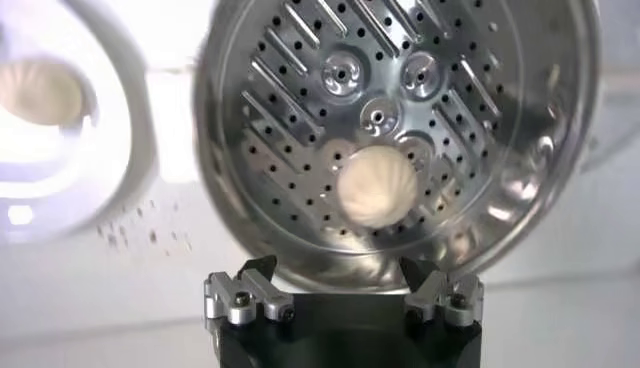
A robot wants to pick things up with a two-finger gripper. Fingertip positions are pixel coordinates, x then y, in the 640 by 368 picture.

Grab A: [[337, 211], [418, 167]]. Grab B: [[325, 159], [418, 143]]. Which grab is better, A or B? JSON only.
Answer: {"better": "A", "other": "slips"}

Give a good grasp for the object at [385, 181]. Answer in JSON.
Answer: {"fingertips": [[337, 211], [413, 154]]}

